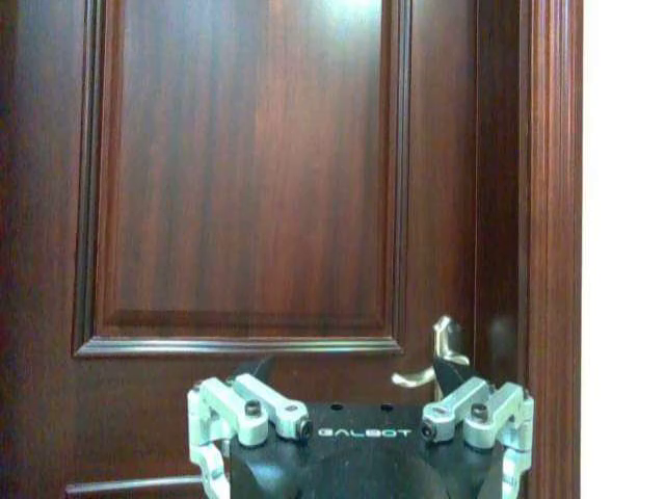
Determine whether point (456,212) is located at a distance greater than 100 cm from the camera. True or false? false
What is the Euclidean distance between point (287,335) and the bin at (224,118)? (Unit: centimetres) This photo doesn't show any bin.
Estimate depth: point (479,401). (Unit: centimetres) The depth is 14.0 cm.
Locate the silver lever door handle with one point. (417,378)
